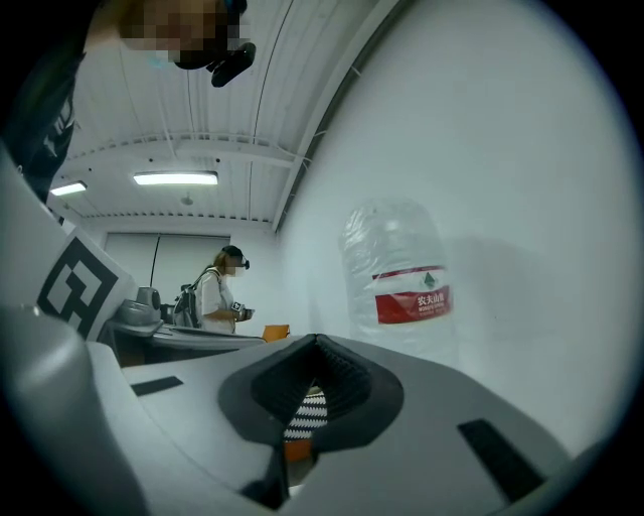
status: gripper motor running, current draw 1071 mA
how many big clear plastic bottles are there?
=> one
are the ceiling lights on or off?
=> on
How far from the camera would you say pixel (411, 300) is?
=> 26 centimeters.
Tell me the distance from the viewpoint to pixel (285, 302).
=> 243 centimeters.
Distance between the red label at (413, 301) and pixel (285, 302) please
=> 238 centimeters.
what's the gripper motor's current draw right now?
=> 1071 mA
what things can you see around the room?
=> a big plastic bottle, two people, a table, a backpack, ceiling lights, a black and white marker
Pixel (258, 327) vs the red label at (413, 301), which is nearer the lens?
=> The red label at (413, 301).
